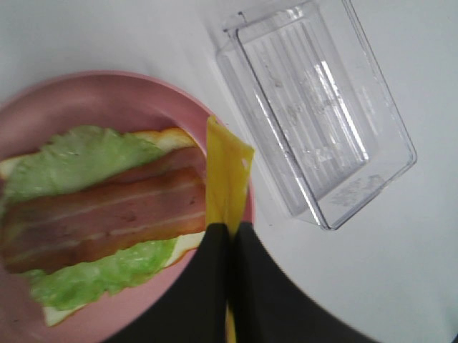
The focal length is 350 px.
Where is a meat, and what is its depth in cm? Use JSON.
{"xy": [54, 232], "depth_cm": 21.7}
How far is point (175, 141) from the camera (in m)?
0.269
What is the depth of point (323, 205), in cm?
33.9
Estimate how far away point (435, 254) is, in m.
0.428
